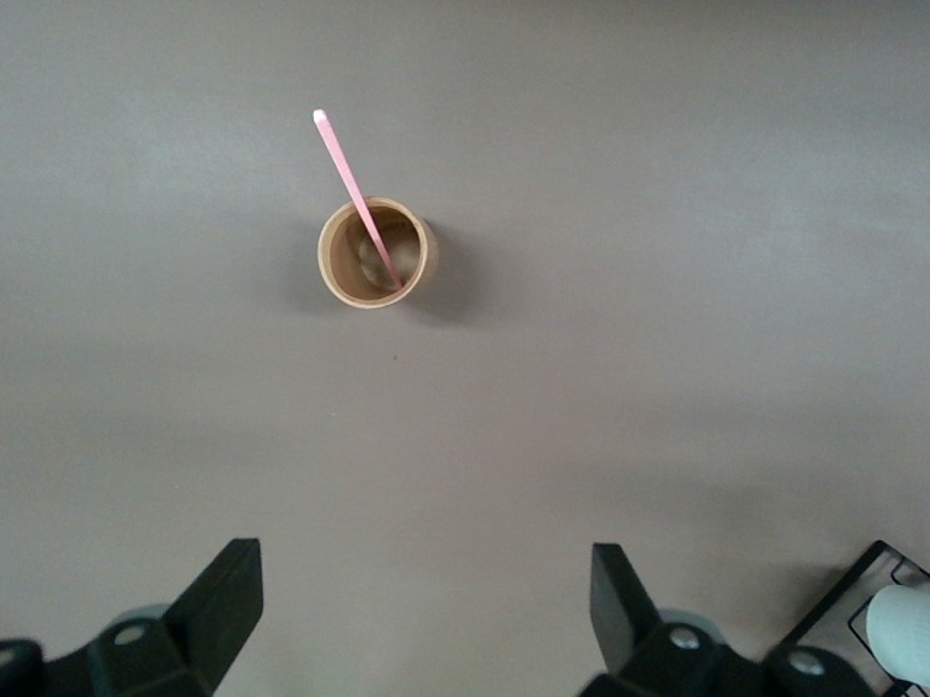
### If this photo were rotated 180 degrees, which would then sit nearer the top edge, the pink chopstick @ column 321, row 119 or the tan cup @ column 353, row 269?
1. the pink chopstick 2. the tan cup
2

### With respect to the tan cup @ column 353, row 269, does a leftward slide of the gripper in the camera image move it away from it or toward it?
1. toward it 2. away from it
1

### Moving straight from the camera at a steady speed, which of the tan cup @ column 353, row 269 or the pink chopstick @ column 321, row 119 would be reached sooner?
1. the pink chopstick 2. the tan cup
1

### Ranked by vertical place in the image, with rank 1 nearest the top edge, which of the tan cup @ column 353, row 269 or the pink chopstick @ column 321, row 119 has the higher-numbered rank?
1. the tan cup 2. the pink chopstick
1

